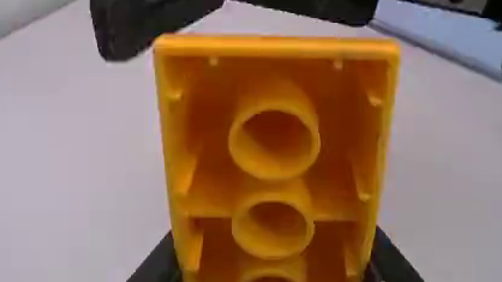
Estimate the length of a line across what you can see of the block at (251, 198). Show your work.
True span ≈ 3.3 cm
Endpoints: (168, 197), (378, 202)
Apparent span = √((378 − 168)² + (202 − 197)²) = 210 px
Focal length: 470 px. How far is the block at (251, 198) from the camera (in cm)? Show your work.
Distance from the camera = focal length × true span / apparent span = 470 × 3.3 / 210 = 7.4 cm
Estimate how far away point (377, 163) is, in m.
0.07
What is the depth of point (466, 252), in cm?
34.9
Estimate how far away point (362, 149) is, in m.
0.07
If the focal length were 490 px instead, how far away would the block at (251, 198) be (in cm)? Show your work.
Distance from the camera = focal length × true span / apparent span = 490 × 3.3 / 210 = 7.7 cm
